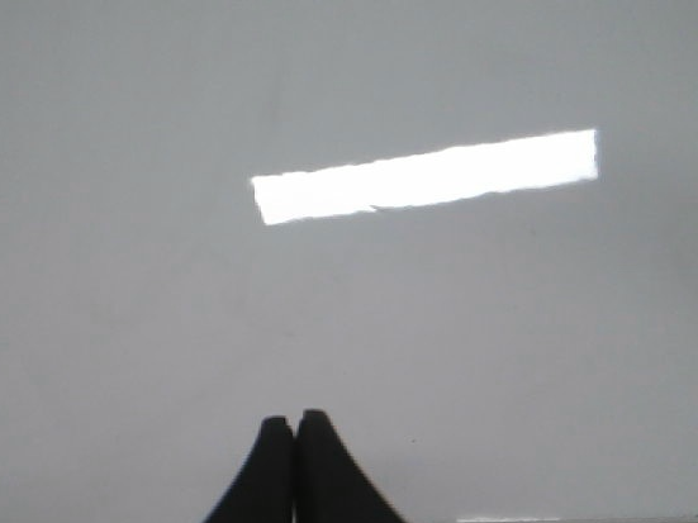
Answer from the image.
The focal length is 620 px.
Projected onto the approach axis, the distance from the fingertips to the bare whiteboard @ (79, 317) comes to twenty centimetres.
To reach the bare whiteboard @ (79, 317), the hand has to go left.
